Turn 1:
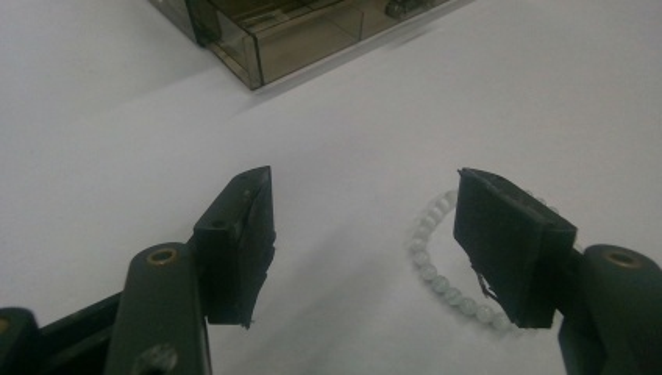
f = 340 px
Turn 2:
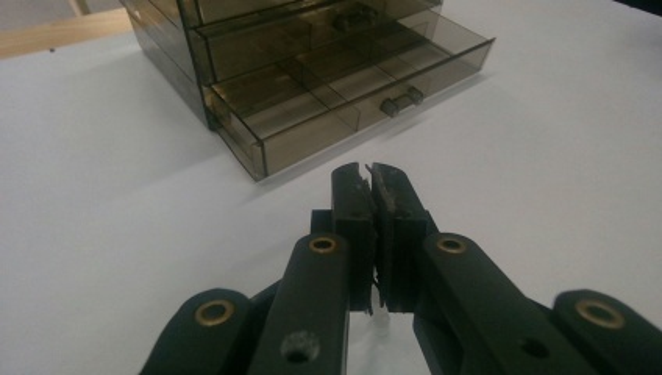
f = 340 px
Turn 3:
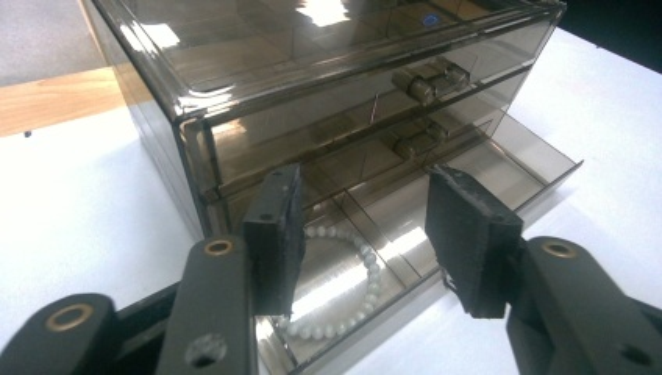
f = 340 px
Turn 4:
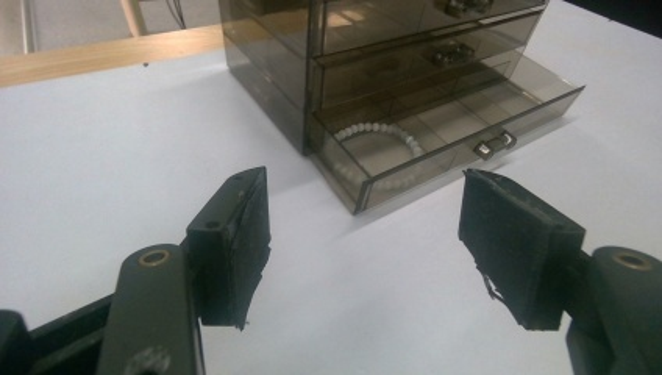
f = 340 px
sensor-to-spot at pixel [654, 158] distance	273 mm
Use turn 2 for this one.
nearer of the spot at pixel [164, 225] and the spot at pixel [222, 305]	the spot at pixel [222, 305]
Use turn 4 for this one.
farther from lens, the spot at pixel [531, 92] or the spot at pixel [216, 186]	the spot at pixel [531, 92]
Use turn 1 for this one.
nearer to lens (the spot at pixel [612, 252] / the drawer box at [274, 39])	the spot at pixel [612, 252]
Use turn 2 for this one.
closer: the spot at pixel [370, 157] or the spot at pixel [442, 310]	the spot at pixel [442, 310]
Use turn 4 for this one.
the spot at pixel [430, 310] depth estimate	168 mm
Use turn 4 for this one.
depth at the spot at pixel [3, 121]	232 mm
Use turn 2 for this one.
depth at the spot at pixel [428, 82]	252 mm
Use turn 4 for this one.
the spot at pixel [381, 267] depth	182 mm
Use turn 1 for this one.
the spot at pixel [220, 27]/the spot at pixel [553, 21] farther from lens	the spot at pixel [553, 21]
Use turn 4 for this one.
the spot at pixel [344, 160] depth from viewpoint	198 mm
